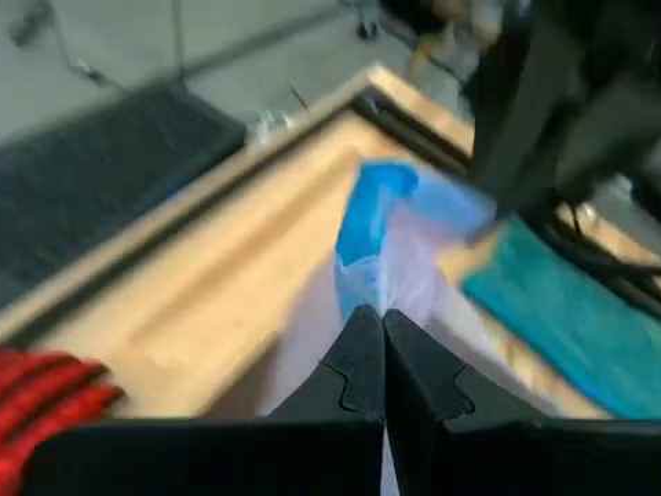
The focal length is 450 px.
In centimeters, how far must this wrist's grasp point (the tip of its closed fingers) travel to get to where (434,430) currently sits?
4.7

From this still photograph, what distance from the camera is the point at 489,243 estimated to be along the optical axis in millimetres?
703

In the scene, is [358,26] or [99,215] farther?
[358,26]

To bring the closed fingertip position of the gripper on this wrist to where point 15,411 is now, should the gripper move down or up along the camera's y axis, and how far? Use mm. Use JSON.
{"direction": "down", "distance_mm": 103}

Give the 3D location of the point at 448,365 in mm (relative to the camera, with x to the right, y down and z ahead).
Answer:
(20, 19, 73)

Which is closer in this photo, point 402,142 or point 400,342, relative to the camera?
point 400,342

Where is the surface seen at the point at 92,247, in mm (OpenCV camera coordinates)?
(-373, -1, 712)

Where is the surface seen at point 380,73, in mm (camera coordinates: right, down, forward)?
(102, -349, 892)

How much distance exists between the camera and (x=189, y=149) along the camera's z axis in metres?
0.900

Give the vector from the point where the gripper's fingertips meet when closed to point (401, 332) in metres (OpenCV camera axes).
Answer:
(0.000, -0.003, -0.022)

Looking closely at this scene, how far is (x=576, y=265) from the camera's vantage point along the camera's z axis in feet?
2.333

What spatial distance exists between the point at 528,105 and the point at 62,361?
1.356 ft

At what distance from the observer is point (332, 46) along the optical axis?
2501mm

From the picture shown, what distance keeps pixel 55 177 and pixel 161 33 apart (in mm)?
1678

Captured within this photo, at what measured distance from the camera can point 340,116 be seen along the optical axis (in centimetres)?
77.6

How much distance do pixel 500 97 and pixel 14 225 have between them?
76.7 cm

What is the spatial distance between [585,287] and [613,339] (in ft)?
0.292

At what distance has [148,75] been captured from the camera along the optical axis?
1.945m

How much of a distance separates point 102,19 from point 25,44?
1.259 ft

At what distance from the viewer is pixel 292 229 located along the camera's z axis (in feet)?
1.984

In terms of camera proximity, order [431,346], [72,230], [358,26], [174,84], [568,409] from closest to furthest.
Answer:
[431,346]
[568,409]
[72,230]
[174,84]
[358,26]

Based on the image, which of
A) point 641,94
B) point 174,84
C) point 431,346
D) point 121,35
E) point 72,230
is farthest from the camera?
point 121,35

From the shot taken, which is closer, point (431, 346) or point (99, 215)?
point (431, 346)

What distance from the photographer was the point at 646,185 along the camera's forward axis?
0.184 m

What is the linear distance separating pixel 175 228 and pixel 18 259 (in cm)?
30.1

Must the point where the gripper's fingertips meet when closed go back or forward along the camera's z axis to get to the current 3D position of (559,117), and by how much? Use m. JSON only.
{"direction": "forward", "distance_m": 0.061}

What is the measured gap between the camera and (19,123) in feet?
5.199
